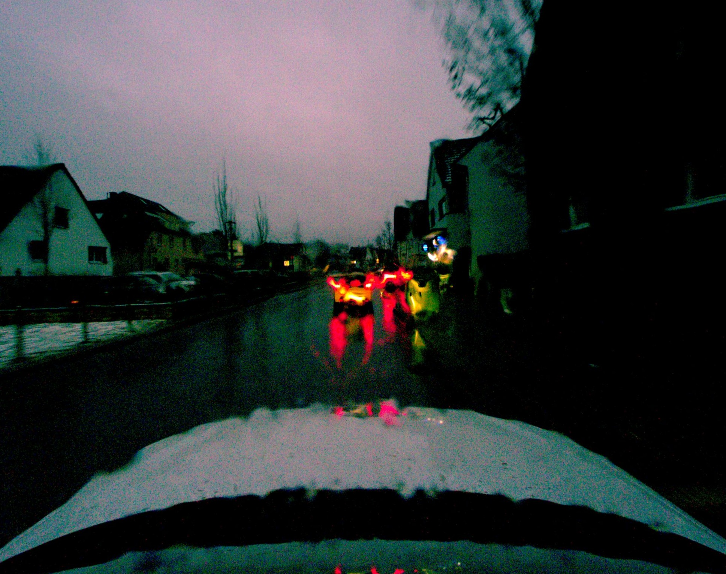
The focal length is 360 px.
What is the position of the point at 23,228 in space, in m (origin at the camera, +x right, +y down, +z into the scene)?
(-20.93, -3.56, 21.75)

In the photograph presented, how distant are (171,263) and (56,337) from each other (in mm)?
37226

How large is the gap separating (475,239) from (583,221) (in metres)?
7.97

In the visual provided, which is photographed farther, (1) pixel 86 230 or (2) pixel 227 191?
(1) pixel 86 230

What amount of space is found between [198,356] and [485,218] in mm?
15075

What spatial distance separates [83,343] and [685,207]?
1208 centimetres

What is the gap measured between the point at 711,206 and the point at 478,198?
476 inches

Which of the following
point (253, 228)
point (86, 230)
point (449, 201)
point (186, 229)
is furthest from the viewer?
point (186, 229)

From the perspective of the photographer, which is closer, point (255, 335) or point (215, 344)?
point (215, 344)

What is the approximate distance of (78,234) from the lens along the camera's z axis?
25655mm

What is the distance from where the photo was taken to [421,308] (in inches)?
426

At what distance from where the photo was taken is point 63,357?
6546 mm

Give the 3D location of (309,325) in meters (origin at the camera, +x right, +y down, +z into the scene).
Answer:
(-1.49, 1.06, 10.15)

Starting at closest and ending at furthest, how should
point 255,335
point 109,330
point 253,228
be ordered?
point 255,335, point 109,330, point 253,228

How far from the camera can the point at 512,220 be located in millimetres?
17615

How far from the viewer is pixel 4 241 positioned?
2062 cm

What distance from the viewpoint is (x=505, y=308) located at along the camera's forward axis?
1125cm

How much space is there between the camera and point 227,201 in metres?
18.5

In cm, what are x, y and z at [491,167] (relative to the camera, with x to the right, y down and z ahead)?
(134, -123, 376)

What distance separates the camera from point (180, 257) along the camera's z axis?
4457cm

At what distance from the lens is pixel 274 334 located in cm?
871

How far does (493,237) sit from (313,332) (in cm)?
1191

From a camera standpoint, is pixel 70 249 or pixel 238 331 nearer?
pixel 238 331
